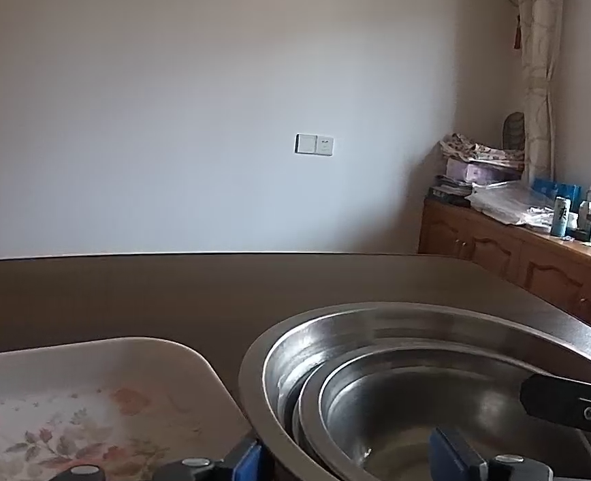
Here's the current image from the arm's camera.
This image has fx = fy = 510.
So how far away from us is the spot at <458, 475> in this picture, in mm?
It's about 97 mm away.
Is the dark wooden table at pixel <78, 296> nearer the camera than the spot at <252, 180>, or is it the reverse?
The dark wooden table at pixel <78, 296>.
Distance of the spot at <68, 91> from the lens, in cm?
Around 185.4 cm.
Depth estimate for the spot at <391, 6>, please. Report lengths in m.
Estimated at 2.090 m.
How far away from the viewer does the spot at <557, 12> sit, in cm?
Approximately 185.9 cm.
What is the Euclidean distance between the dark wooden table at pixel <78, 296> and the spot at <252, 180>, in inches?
The distance is about 70.8 in.
